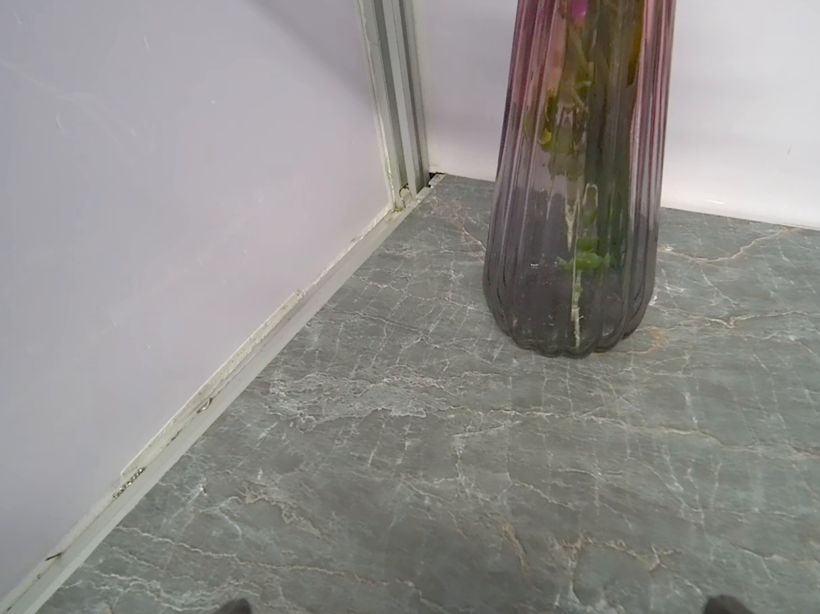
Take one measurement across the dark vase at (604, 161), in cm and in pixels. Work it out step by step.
Real size: about 8.2 cm
Edges: (499, 154), (661, 166)
Apparent size = sqrt((661 - 499)^2 + (166 - 154)^2) = 162 px
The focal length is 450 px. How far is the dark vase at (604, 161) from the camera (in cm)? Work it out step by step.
Distance from the camera = focal length * real size / apparent size = 450 * 8.2 / 162 = 22.8 cm
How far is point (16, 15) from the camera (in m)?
0.195
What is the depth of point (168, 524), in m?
0.215
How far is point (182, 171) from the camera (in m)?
0.272
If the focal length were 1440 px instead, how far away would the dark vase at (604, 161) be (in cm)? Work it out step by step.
Distance from the camera = focal length * real size / apparent size = 1440 * 8.2 / 162 = 72.9 cm
